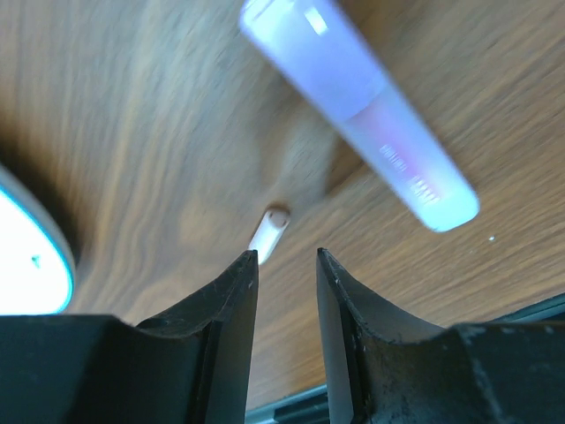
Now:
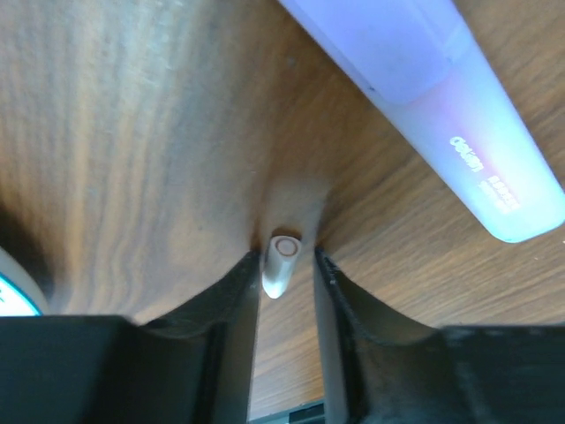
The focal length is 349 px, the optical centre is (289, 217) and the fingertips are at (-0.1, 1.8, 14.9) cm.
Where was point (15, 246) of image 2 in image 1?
[60, 218]
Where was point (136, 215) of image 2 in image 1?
[155, 199]
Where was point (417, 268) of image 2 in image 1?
[376, 256]
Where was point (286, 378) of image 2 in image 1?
[271, 365]
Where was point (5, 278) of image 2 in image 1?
[54, 243]
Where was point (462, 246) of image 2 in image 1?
[410, 238]
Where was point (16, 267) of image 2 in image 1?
[60, 235]
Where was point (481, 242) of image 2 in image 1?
[425, 235]
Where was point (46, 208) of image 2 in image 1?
[87, 189]
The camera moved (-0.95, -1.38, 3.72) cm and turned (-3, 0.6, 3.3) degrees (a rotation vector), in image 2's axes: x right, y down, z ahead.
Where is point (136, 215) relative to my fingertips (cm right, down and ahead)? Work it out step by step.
Match in image 1: (155, 199)
Lens distortion: small
Without the rotation = (155, 199) rotated by (3, -0.6, -3.3) degrees = (149, 188)
Shift in y = 188 - 215 = -27 px
Pixels from centre = 188 - 217 = -29 px
Depth = (focal length · move down - pixels from centre · move ahead) / shift = (349 · (-1.38) - (-29) · 3.72) / (-27) = (-481.62 - (-107.88)) / (-27) = -373.74 / (-27) = 13.8 cm
Right of the camera = (x - centre x) · depth / focal length = (136 - 289) · 13.8 / 349 = -6.0 cm
Down from the camera = (y - centre y) · depth / focal length = (215 - 217) · 13.8 / 349 = -0.1 cm
From the fingertips = (right, down, depth) - fingertips = (-6.0, -0.1, 13.8) - (-0.1, 1.8, 14.9) = (-5.9, -1.9, -1.1) cm
Between the fingers? no
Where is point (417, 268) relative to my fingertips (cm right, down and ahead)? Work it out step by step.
Match in image 1: (376, 256)
Lens distortion: small
Without the rotation = (376, 256) rotated by (3, -0.6, -3.3) degrees = (373, 233)
Shift in x = 373 - 417 = -44 px
Pixels from centre = 373 - 289 = 84 px
Depth = (focal length · move right - pixels from centre · move ahead) / shift = (349 · (-0.95) - 84 · 3.72) / (-44) = (-331.55 - 312.48) / (-44) = -644.03 / (-44) = 14.6 cm
Right of the camera = (x - centre x) · depth / focal length = (417 - 289) · 14.6 / 349 = 5.4 cm
Down from the camera = (y - centre y) · depth / focal length = (268 - 217) · 14.6 / 349 = 2.1 cm
From the fingertips = (right, down, depth) - fingertips = (5.4, 2.1, 14.6) - (-0.1, 1.8, 14.9) = (5.5, 0.3, -0.3) cm
Between the fingers? no
